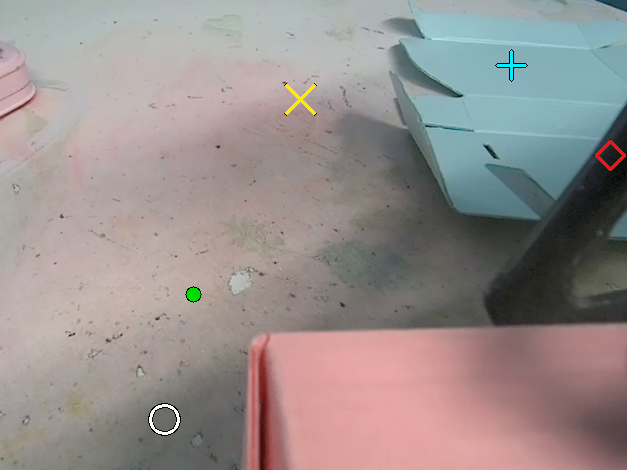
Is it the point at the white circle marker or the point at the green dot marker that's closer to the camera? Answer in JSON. {"value": "point at the white circle marker"}
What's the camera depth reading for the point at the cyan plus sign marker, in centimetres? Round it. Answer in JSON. {"value_cm": 43}
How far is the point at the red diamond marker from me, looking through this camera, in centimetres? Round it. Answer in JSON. {"value_cm": 10}
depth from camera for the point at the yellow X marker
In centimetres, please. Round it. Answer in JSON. {"value_cm": 34}
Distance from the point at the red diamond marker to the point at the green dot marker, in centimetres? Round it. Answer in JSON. {"value_cm": 16}
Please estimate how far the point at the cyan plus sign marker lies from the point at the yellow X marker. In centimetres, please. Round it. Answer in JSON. {"value_cm": 19}
